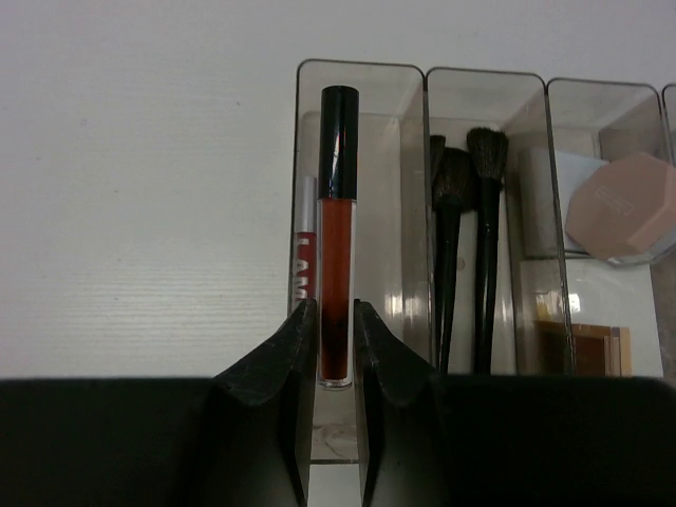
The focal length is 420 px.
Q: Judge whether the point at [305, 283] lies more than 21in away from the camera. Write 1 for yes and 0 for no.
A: 0
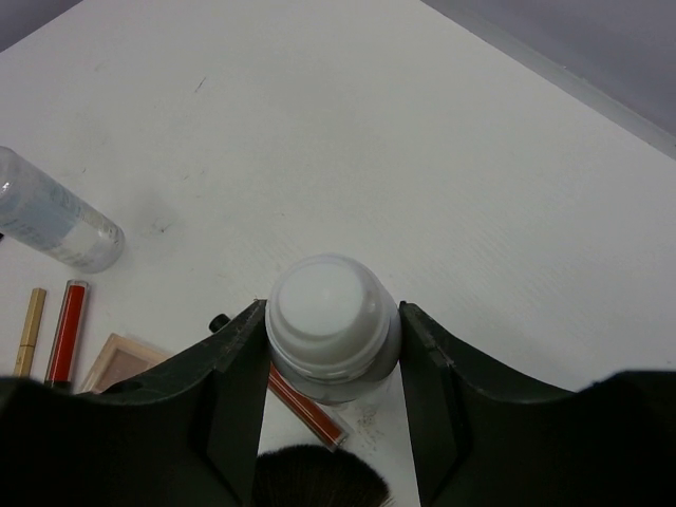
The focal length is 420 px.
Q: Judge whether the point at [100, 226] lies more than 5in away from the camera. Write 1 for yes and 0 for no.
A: 1
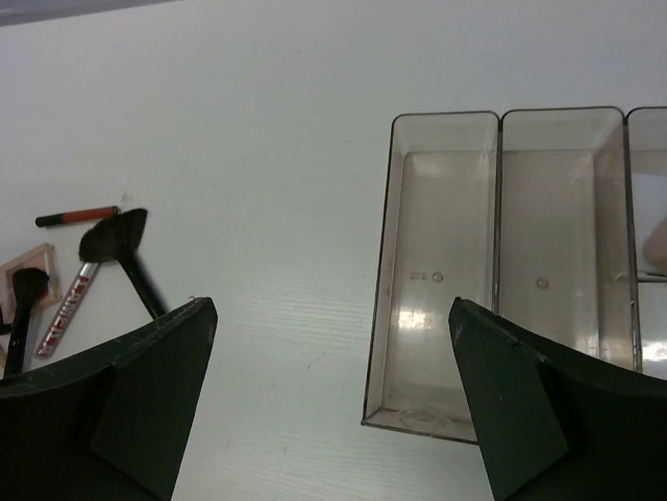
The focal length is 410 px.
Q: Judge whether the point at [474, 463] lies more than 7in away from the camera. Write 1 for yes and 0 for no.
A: 1
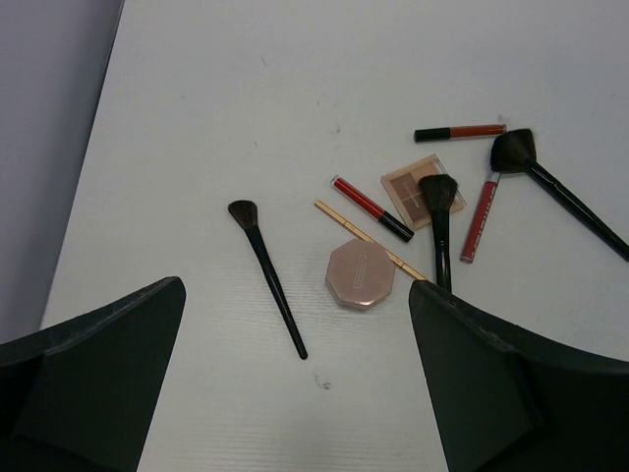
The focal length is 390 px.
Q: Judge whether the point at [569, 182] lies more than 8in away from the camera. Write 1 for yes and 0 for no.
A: 1
